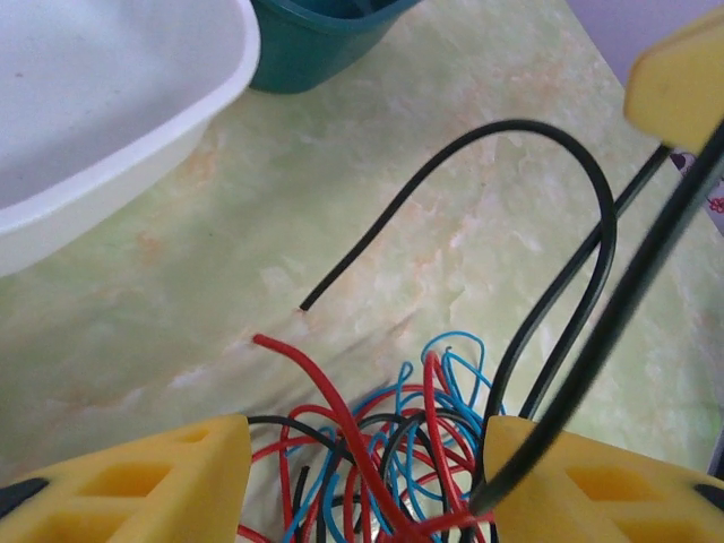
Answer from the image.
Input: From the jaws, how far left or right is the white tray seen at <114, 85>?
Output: left 4.6 in
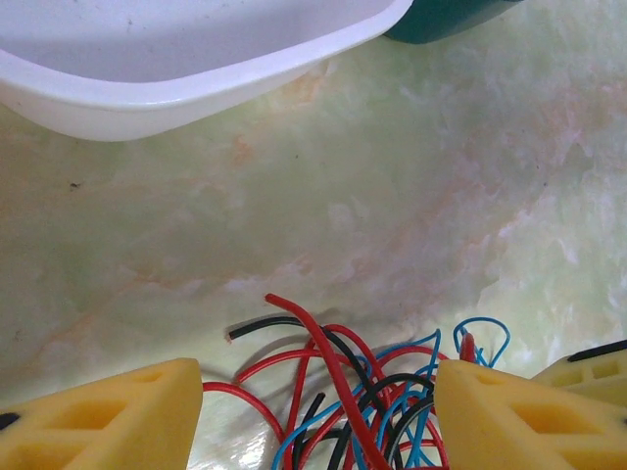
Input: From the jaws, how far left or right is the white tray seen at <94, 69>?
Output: left 3.3 in
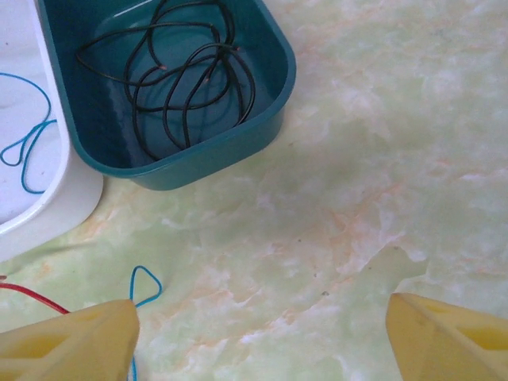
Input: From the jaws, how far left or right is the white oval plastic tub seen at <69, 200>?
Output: left 5.3 in
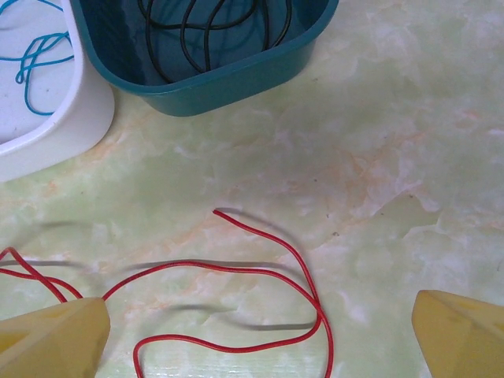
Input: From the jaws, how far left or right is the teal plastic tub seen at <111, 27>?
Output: left 4.4 in
